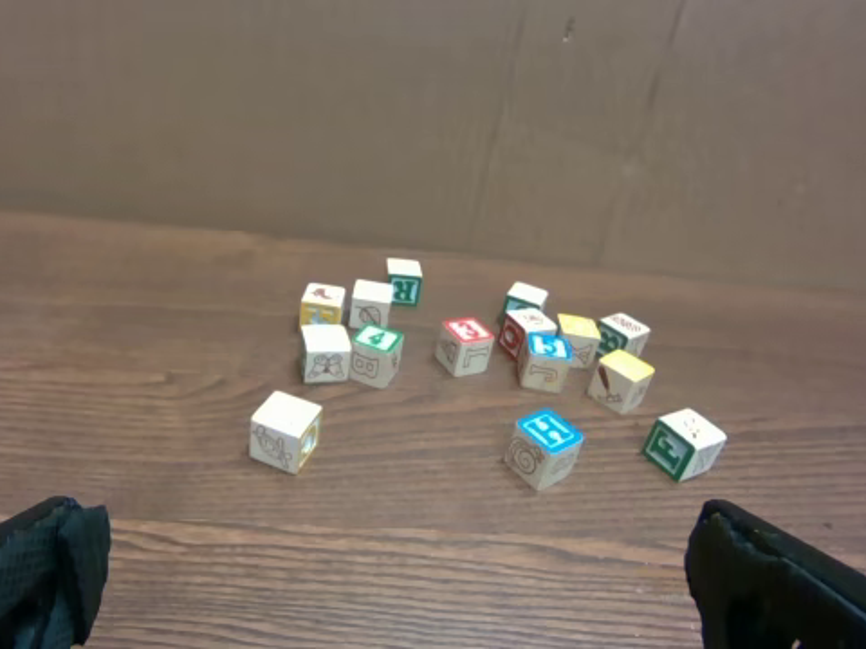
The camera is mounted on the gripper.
<question>Would you mind estimating how wide the pale picture cube at 287,417 is? Tell me briefly.</question>
<answer>It measures about 1.6 inches.</answer>
<question>Width of the whitish wooden cube at 684,444 please. Tell me briefly.</question>
<answer>Close to 1.7 inches.</answer>
<question>Could you work out the distance between the pale picture cube at 287,417 and the whitish wooden cube at 684,444? Tell me briefly.</question>
<answer>Around 9.4 inches.</answer>
